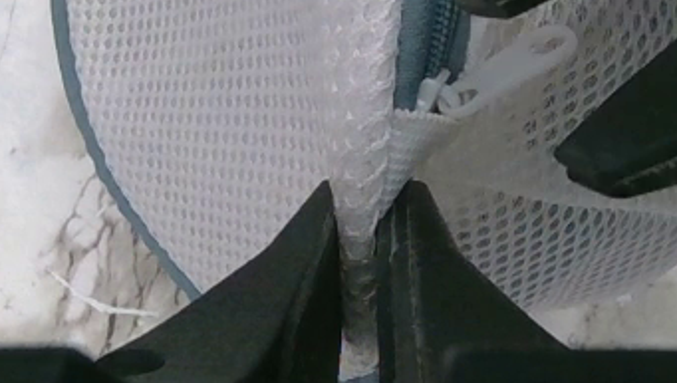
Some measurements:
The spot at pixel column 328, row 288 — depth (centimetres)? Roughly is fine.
10 centimetres
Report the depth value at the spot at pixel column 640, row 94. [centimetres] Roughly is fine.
10 centimetres
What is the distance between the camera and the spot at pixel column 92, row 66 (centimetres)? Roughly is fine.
20 centimetres
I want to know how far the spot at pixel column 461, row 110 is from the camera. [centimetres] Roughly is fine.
11 centimetres
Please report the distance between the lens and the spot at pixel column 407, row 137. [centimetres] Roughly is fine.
11 centimetres
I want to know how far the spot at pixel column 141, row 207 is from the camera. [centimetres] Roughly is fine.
20 centimetres
